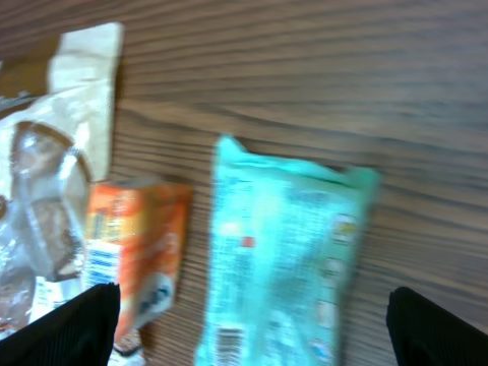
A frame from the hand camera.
forward distance from the fingertips along the gripper's axis to the teal packet at <291, 204>: 5.5 centimeters
the teal packet at <291, 204> left/right of gripper: Right
